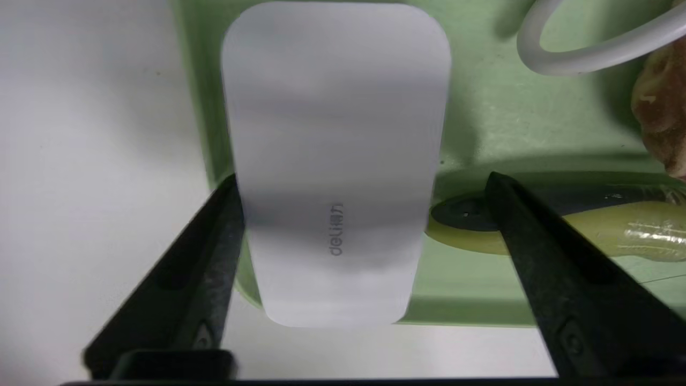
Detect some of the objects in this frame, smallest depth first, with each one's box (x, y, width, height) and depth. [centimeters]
- white cable: [517, 0, 169, 76], 7.8 cm
- brown ginger root: [631, 36, 55, 145], 9.9 cm
- green plastic tray: [172, 0, 514, 325], 12.4 cm

